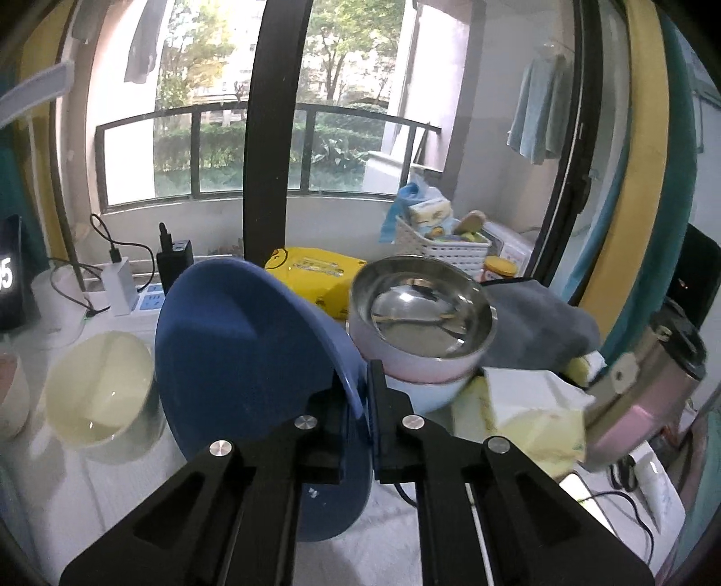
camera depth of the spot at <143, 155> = 4.1 feet
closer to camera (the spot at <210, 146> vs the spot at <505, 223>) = The spot at <210, 146>
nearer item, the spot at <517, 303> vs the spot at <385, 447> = The spot at <385, 447>
